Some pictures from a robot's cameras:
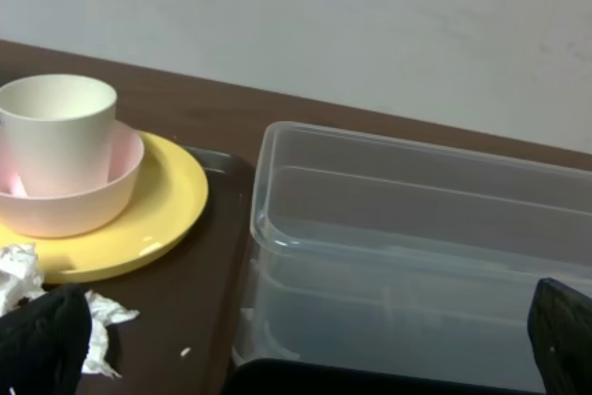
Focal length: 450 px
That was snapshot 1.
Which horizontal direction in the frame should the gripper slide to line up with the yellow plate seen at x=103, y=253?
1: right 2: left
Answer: 2
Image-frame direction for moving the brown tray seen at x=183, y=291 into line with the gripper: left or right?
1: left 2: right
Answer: 2
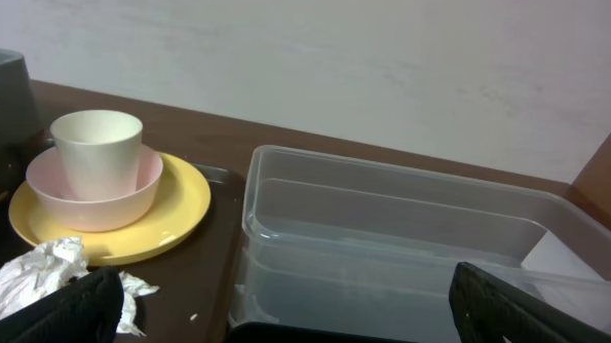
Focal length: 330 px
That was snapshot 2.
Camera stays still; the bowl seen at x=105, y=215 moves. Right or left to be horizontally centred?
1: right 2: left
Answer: 1
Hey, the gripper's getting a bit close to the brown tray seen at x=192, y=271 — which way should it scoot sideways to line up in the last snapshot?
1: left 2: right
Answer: 1
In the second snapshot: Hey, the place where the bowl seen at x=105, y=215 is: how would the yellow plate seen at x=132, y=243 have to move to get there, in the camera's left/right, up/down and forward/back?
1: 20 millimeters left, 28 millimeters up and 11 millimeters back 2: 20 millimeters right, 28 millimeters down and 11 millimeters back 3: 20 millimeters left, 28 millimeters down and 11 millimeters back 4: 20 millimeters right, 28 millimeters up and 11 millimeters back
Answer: 1
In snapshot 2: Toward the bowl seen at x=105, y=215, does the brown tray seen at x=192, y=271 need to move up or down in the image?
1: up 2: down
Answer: 1
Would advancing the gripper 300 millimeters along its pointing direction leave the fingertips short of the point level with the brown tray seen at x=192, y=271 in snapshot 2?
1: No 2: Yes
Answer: 1
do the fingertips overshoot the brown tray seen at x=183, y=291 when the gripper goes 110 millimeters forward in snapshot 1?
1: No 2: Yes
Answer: 1
